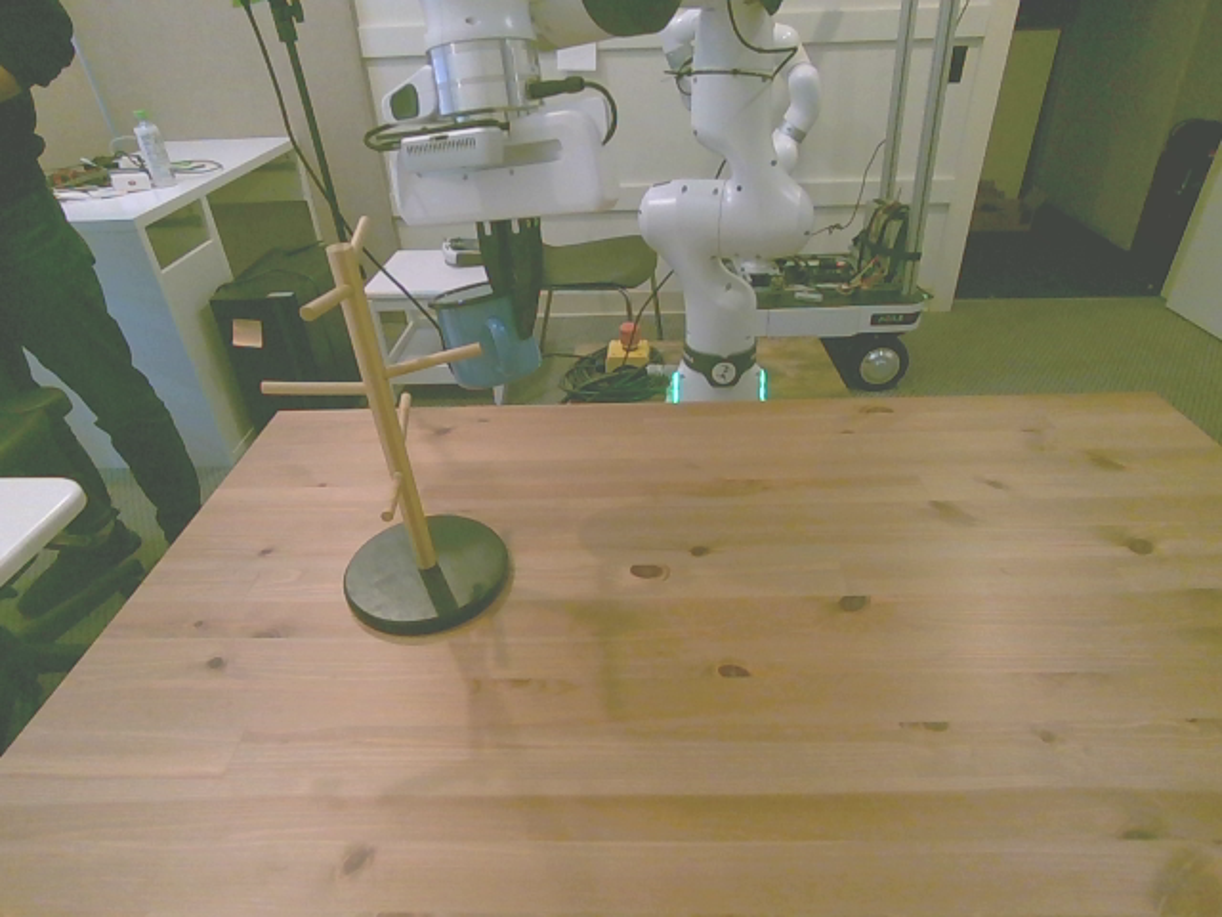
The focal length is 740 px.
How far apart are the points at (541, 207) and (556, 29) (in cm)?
15.0
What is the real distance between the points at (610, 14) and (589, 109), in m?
0.08
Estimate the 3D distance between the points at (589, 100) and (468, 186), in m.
0.12
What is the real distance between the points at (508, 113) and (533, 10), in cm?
9.6
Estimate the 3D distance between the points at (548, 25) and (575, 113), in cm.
11.3
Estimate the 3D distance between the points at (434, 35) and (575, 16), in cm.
11.4
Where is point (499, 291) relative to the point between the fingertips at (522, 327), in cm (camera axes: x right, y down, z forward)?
-1.8, -2.8, -1.7
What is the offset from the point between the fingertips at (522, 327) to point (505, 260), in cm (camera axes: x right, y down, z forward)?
-1.1, -5.2, -2.8
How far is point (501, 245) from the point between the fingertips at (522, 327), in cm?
7.3
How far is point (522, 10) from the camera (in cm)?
54.6
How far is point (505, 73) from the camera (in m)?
0.54
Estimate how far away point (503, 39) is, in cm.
53.6
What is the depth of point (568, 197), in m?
0.57
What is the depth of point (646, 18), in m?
0.57
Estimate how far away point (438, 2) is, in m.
0.53
